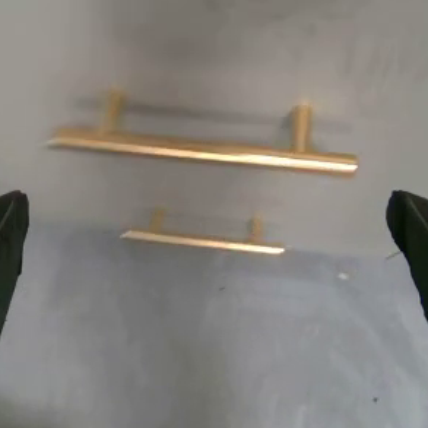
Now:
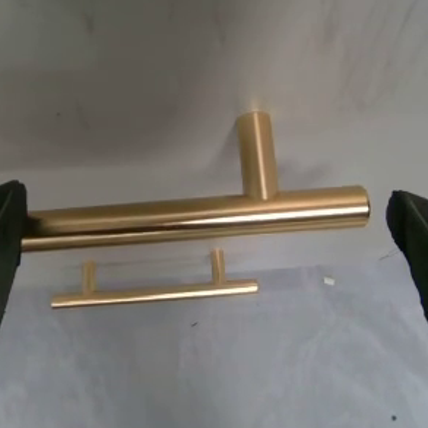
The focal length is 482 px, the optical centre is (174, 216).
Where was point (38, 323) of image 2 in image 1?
[95, 262]
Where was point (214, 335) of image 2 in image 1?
[237, 301]
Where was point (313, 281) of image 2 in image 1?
[329, 273]
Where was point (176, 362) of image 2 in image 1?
[201, 317]
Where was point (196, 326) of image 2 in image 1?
[224, 291]
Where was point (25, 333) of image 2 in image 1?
[83, 268]
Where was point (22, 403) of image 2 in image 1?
[71, 323]
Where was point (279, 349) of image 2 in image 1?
[289, 324]
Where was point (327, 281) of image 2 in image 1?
[342, 275]
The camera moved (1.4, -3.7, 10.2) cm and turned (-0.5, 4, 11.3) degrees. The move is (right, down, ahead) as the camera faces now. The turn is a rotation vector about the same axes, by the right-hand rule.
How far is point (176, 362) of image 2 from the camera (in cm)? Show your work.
Match in image 1: (201, 317)
Lens distortion: small
Without the rotation = (201, 317) rotated by (0.5, -4, -11.3) degrees = (186, 308)
Shift in y = 308 - 362 = -54 px
Pixels from centre = 308 - 216 = 92 px
Depth = (focal length × move down - pixels from centre × move ahead) / shift = (482 × (-3.7) - 92 × 10.2) / (-54) = (-1783.4 - 938.4) / (-54) = -2721.8 / (-54) = 50.4 cm
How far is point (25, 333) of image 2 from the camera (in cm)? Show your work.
Match in image 1: (83, 268)
Lens distortion: small
Without the rotation = (83, 268) rotated by (0.5, -4, -11.3) degrees = (60, 285)
Shift in y = 285 - 333 = -48 px
Pixels from centre = 285 - 216 = 69 px
Depth = (focal length × move down - pixels from centre × move ahead) / shift = (482 × (-3.7) - 69 × 10.2) / (-48) = (-1783.4 - 703.8) / (-48) = -2487.2 / (-48) = 51.8 cm
